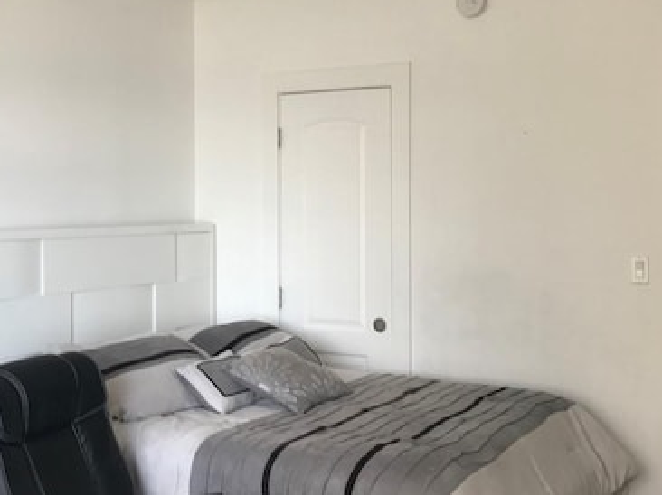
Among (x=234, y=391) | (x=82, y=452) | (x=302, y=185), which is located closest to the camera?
(x=82, y=452)

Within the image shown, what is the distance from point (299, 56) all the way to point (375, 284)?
48.6 inches

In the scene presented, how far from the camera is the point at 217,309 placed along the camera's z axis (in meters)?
4.82

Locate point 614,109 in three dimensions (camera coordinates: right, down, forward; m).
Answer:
(1.20, -0.59, 3.74)

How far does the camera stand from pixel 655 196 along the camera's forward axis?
12.0ft

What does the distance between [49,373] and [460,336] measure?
1914mm

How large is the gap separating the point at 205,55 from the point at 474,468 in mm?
2845

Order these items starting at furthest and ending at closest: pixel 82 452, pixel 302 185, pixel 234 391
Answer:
1. pixel 302 185
2. pixel 234 391
3. pixel 82 452

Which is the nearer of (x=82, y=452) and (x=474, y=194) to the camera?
(x=82, y=452)

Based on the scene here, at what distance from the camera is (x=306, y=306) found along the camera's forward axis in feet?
15.0

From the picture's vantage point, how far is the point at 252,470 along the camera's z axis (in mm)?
3050

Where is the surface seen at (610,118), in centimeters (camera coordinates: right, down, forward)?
(119, -55, 375)

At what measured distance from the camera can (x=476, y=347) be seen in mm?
4093

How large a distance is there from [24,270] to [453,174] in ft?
6.37

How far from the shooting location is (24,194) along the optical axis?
3.82 metres

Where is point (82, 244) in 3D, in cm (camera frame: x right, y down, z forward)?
(-111, -1, 394)

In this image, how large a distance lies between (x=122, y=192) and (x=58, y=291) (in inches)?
27.7

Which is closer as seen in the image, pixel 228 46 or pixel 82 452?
pixel 82 452

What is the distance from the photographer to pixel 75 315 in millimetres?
3917

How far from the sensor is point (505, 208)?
399cm

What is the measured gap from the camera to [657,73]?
144 inches

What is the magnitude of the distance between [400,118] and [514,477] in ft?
6.20
